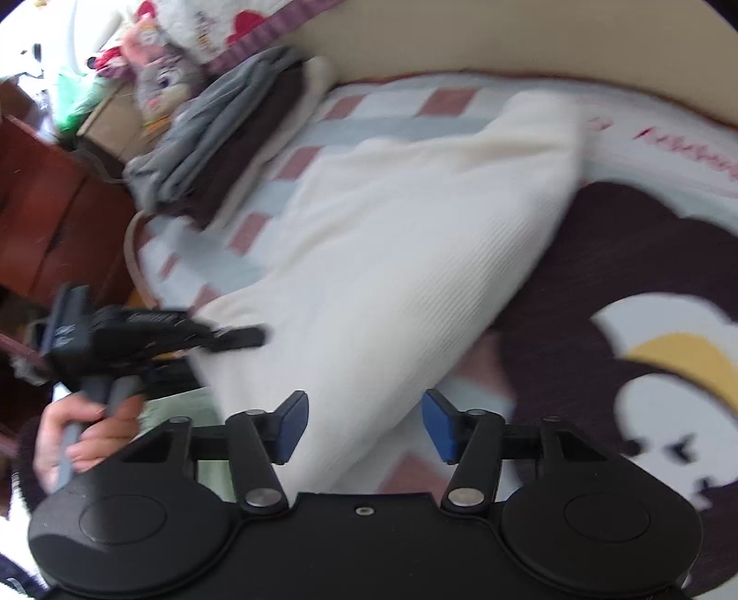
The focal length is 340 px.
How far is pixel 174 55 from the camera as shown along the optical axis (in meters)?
0.604

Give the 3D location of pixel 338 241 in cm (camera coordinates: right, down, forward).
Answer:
(-2.0, -7.3, 31.4)

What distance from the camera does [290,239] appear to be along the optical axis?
0.350m

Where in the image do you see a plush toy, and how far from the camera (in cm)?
(162, 79), 60.8 cm

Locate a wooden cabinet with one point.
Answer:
(56, 208)

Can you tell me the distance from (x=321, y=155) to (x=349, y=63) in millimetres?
218

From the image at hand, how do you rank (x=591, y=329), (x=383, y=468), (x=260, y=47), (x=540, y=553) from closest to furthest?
(x=540, y=553), (x=591, y=329), (x=383, y=468), (x=260, y=47)

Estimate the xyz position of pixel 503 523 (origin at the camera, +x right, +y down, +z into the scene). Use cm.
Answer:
(2.5, 3.5, 4.8)

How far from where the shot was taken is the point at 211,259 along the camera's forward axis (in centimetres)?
51.8

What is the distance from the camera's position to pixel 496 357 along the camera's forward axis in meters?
0.230

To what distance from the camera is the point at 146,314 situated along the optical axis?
0.683 feet

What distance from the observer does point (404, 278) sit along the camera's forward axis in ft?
0.733

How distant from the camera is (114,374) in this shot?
19.3 cm

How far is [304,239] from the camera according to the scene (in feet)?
1.092

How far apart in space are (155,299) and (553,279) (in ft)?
2.216

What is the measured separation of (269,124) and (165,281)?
14.30 inches

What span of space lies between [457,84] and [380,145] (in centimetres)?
18.5

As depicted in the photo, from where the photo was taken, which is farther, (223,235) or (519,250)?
(223,235)

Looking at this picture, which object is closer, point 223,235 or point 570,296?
point 570,296
